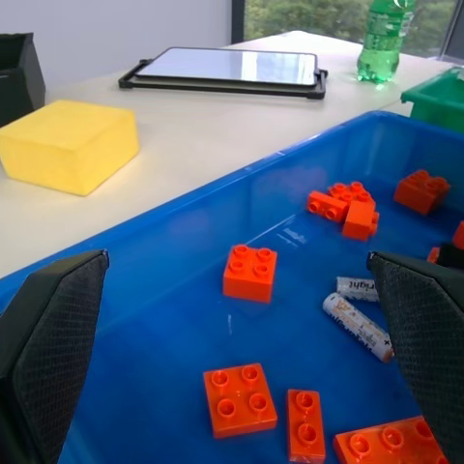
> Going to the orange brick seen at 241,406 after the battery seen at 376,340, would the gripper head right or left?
left
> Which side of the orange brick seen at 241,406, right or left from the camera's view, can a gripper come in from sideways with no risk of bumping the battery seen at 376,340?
left
